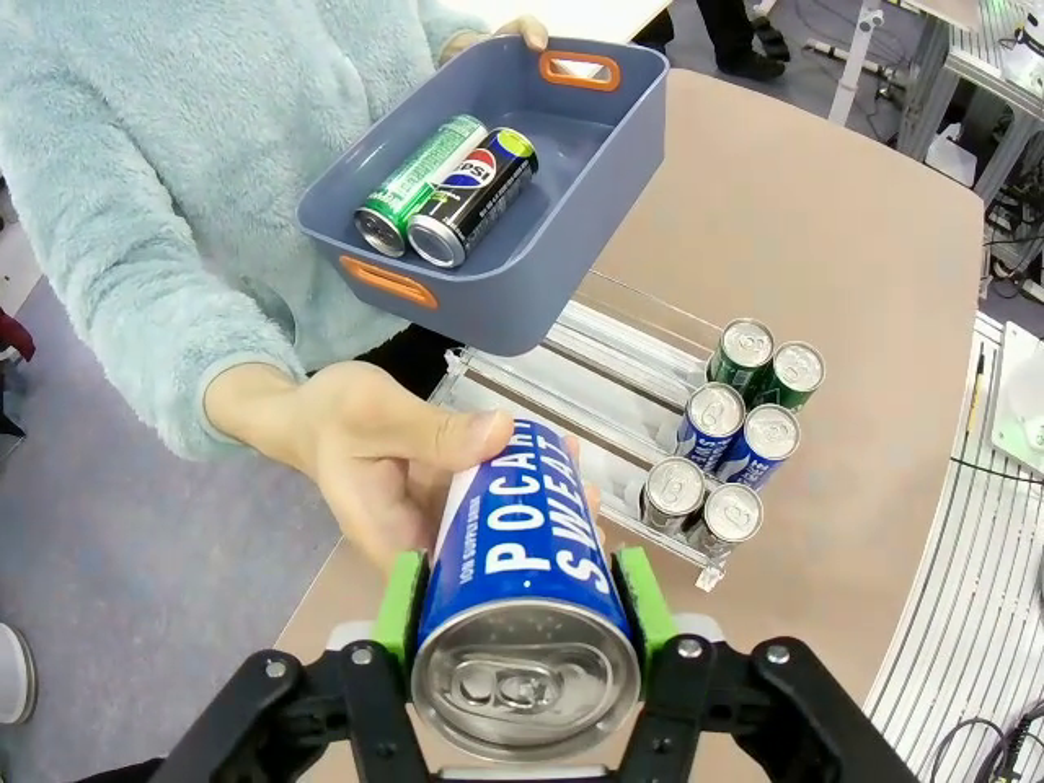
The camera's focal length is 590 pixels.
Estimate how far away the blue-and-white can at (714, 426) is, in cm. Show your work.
Actual size ≈ 4.9 cm
Edge pixels: (685, 409), (733, 438)
Size in pixels = √((733 - 685)² + (438 - 409)²) = 56 px
Distance from the camera = focal length · actual size / size in pixels = 590 · 4.9 / 56 = 51.6 cm
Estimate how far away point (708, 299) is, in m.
0.70
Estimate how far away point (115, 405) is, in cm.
182.2
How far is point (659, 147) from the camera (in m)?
0.46
